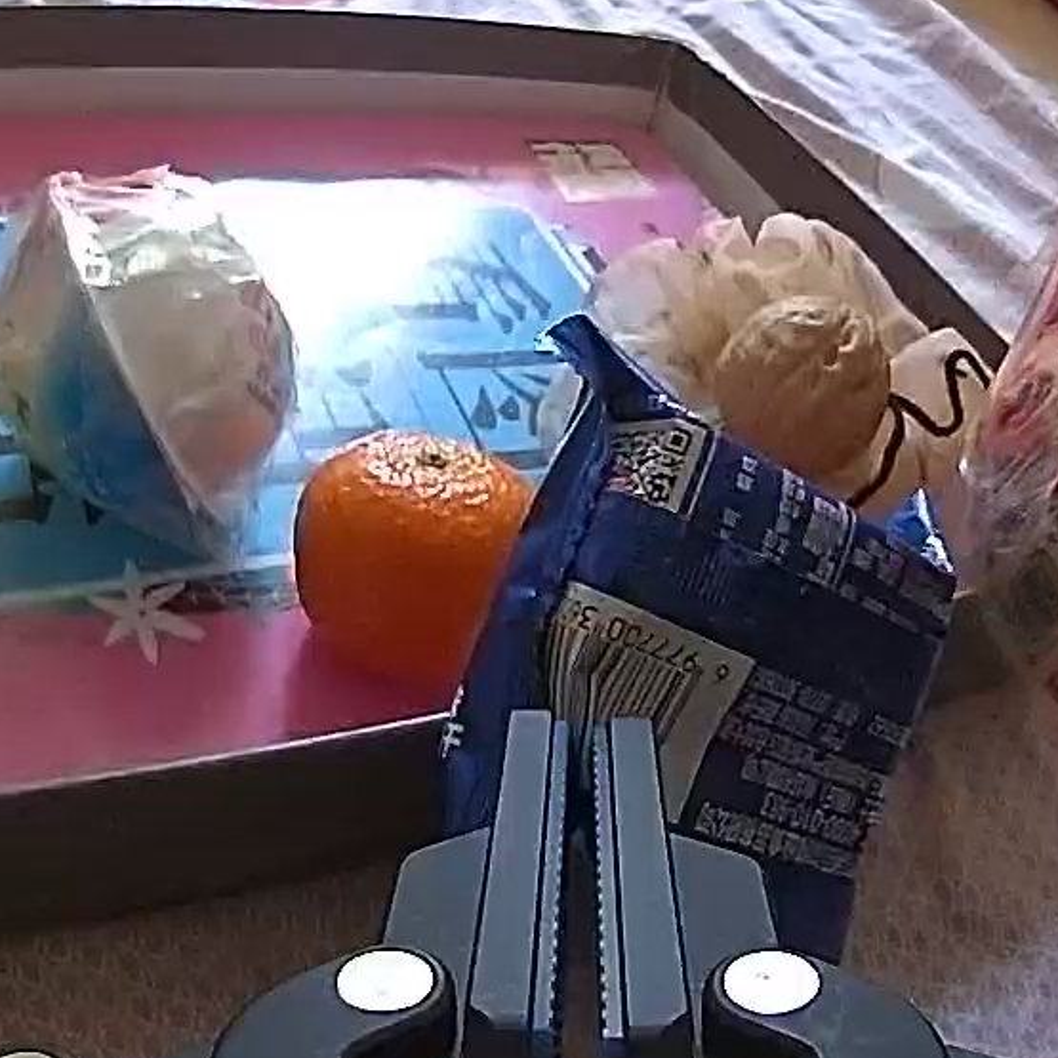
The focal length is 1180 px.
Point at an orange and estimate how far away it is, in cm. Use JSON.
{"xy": [403, 523], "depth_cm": 16.6}
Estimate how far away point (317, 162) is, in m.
0.296
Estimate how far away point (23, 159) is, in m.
0.261
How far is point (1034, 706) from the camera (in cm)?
22.3
